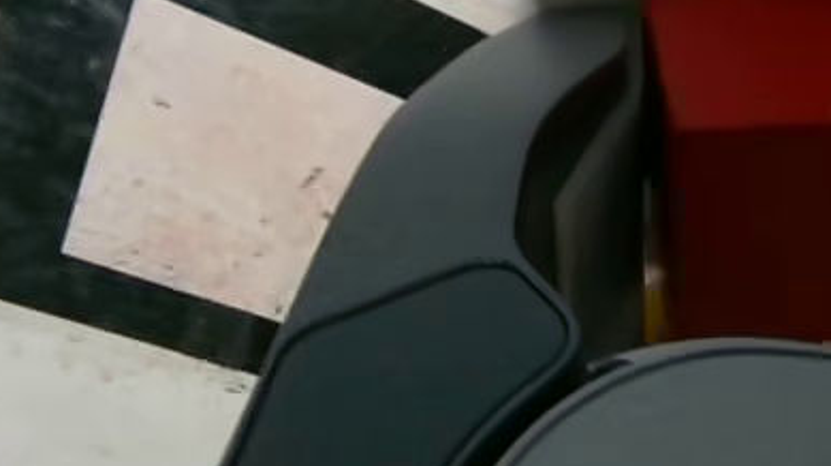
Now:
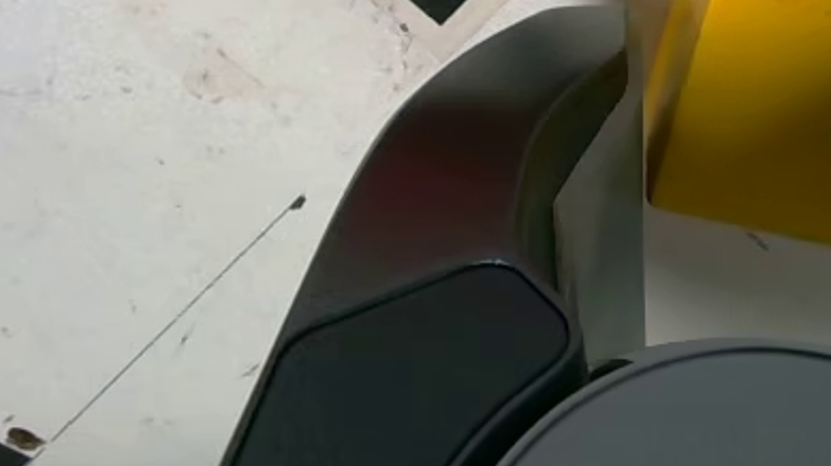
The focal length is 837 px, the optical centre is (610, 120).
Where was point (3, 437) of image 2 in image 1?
out of view
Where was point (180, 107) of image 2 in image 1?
out of view
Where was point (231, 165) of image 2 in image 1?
out of view
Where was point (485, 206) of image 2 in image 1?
on the gripper
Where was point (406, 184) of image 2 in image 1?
on the gripper
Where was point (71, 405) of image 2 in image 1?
out of view
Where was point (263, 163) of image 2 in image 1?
out of view
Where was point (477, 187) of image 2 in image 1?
on the gripper
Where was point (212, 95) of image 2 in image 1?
out of view
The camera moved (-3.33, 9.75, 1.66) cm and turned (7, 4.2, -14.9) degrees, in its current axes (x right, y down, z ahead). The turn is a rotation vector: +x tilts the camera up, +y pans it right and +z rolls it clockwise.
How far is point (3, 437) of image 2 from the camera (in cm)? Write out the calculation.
Same point in image 1: out of view, so can't triangulate
Depth ≈ 21.4 cm
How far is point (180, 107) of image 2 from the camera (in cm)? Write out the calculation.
Same point in image 1: out of view, so can't triangulate
Depth ≈ 17.1 cm
